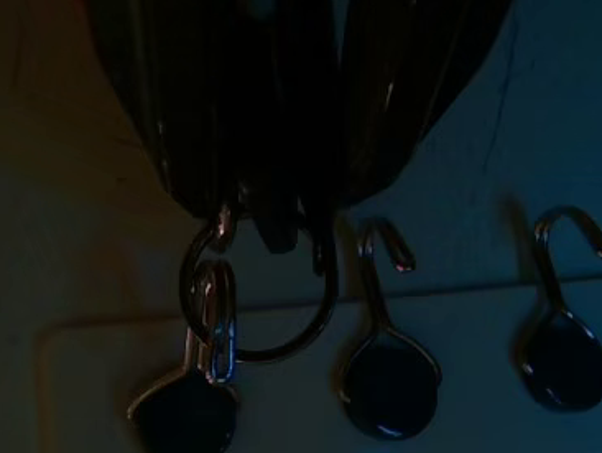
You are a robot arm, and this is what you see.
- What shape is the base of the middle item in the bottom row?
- Round, like a disc
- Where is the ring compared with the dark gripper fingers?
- Just below the fingertips
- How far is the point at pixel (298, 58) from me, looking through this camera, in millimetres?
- 88 mm.
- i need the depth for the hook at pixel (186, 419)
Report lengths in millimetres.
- 118 mm.
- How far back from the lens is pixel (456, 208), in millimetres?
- 149 mm.
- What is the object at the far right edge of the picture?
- It is a metal wire hook with a dark rounded base.
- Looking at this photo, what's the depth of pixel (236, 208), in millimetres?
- 95 mm.
